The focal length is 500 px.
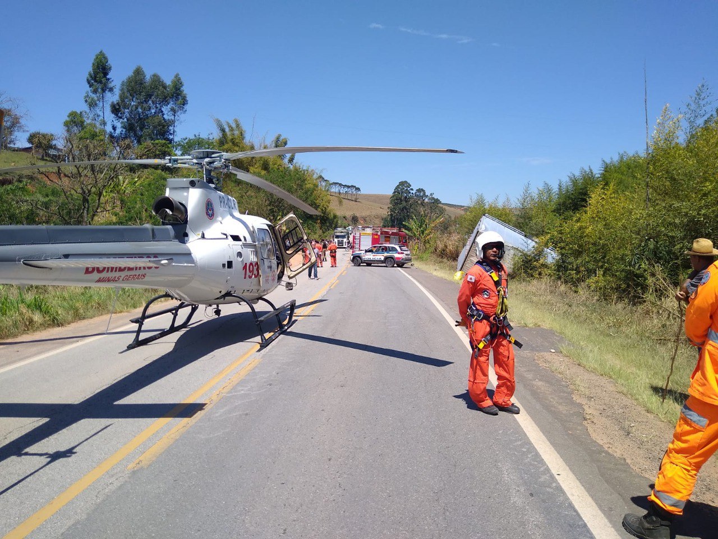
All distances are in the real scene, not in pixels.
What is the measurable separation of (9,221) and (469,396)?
1849cm

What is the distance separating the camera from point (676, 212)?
12234mm

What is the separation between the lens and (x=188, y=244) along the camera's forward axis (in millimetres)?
7594

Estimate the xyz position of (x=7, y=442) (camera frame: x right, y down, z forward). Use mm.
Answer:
(-3338, 1636, 4754)

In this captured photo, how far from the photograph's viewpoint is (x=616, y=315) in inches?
478

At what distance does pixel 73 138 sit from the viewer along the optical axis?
1923 centimetres

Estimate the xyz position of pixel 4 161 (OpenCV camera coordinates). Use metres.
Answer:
(-27.52, -8.33, 38.88)

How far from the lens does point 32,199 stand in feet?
64.6

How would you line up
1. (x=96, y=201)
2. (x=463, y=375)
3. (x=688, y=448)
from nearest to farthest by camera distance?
(x=688, y=448) → (x=463, y=375) → (x=96, y=201)

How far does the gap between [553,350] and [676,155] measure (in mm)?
8325

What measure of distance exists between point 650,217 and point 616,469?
34.6ft

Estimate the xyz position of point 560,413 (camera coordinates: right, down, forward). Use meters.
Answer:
(2.31, 1.65, 5.73)

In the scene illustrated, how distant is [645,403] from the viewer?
6.01 meters

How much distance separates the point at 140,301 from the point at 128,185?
1393cm

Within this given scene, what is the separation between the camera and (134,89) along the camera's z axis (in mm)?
70125

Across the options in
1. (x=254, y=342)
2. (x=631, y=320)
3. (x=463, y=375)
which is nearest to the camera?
(x=463, y=375)

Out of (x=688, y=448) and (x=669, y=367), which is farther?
(x=669, y=367)

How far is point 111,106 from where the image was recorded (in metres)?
69.5

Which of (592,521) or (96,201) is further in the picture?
(96,201)

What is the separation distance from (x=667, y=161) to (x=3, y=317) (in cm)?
1639

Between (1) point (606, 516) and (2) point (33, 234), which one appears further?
(2) point (33, 234)

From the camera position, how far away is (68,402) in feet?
19.2

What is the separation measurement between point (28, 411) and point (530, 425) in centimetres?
547
